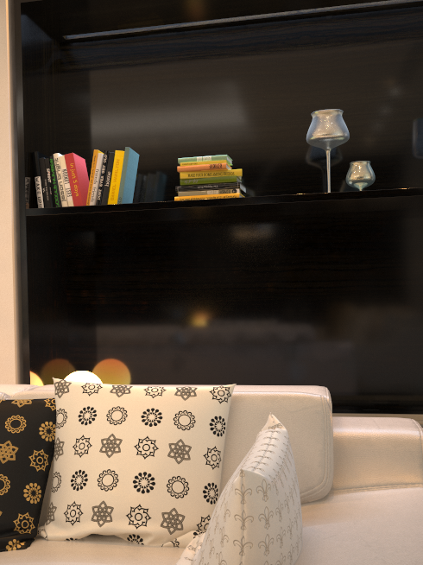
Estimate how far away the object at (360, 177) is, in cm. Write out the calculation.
Endpoints: (360, 160), (360, 190)
Actual size ≈ 12.9 cm
Size in the image = 190 - 160 = 30 px
Focal length ≈ 770 px
Depth = focal length · actual size / size in the image = 770 · 12.9 / 30 = 331.1 cm
